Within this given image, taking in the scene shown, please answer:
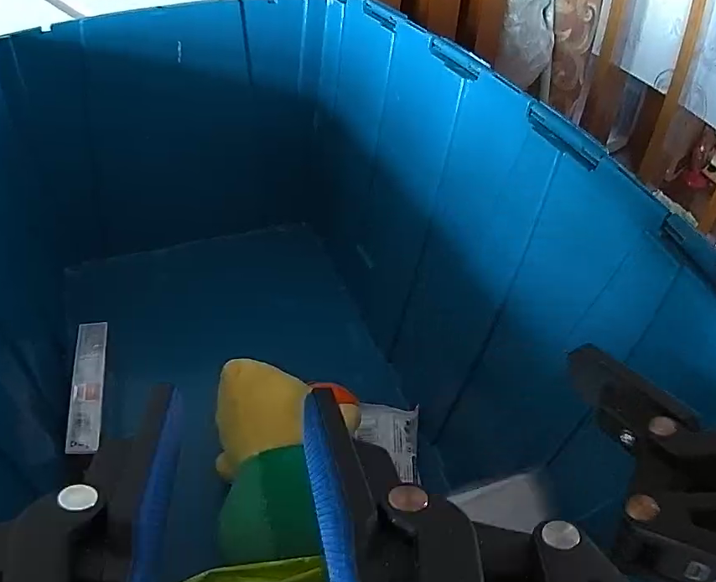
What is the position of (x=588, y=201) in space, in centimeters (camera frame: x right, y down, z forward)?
(13.7, -4.9, 27.7)

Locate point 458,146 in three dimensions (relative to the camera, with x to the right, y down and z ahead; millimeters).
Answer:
(78, -106, 372)

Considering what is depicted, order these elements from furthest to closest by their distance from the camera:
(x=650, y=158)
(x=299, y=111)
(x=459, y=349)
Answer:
(x=650, y=158)
(x=299, y=111)
(x=459, y=349)

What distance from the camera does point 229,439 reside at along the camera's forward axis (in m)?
0.354

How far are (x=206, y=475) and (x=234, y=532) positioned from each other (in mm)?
111

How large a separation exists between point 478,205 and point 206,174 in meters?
0.326

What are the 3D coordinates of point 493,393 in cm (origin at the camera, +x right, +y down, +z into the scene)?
(10.5, 7.7, 37.9)

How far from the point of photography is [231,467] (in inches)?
14.28

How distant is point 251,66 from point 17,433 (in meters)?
0.418

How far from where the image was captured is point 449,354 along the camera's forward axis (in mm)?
425

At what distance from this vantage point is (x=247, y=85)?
50.9 centimetres

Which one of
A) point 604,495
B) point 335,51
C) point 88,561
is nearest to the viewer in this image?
point 88,561

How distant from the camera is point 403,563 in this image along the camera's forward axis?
0.069 meters

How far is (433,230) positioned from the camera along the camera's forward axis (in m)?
0.421

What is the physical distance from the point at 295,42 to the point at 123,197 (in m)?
0.257

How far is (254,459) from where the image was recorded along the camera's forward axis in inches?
13.13

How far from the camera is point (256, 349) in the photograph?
0.506 m

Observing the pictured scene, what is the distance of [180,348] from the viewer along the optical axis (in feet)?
1.613

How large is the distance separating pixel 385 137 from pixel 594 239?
0.239 m

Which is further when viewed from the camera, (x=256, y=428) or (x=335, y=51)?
(x=335, y=51)

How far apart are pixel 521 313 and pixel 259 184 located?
366 mm

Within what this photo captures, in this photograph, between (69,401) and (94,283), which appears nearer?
(69,401)
